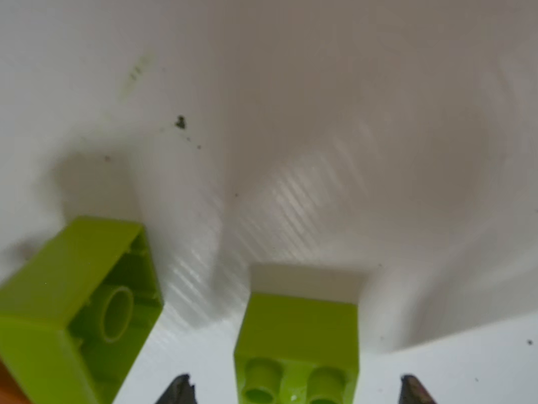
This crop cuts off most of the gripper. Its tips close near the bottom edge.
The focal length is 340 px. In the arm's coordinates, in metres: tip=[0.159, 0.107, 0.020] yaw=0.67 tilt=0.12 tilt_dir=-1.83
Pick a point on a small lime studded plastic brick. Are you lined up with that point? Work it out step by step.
Small lime studded plastic brick: at (296, 360)
Spot straight below the gripper: (295, 401)
Gap right in the picture ≈ 0.000 m
Gap up in the picture ≈ 0.018 m
Picture right, in the arm's axes = (cos(yaw), sin(yaw)) = (cos(0.67), sin(0.67)) = (0.784, 0.621)
Picture up, in the arm's axes = (-sin(yaw), cos(yaw)) = (-0.621, 0.784)
Move = gap right × picture right + gap up × picture up = 0.000 × (0.784, 0.621) + 0.018 × (-0.621, 0.784) = (-0.011, 0.014) m
New position = tip + move = (0.159, 0.107) + (-0.011, 0.014) = (0.148, 0.121) m
Length of the move = √((-0.011)² + 0.014²) = 0.018 m
Lined up (within 0.02 m)? 0.018 < 0.02, so yes
